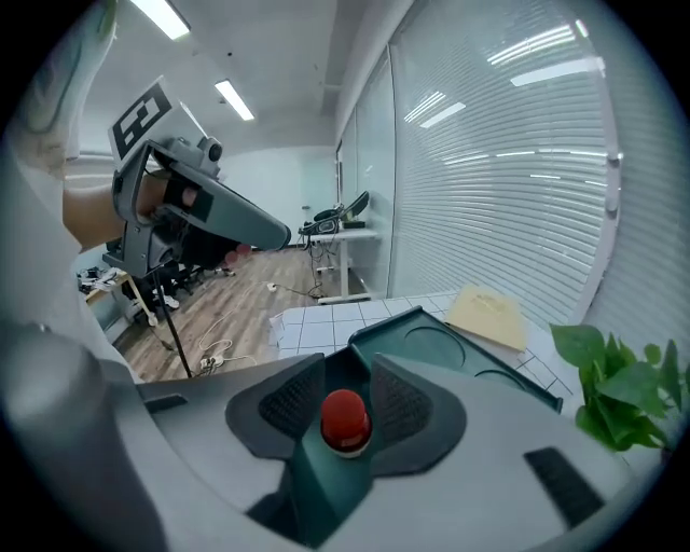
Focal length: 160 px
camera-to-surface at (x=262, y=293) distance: 207cm
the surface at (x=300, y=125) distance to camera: 303cm
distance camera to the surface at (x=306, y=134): 315cm
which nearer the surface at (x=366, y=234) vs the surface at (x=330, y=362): The surface at (x=330, y=362)
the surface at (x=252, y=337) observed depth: 131cm
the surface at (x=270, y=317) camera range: 161cm
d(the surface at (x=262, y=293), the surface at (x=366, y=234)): 159cm
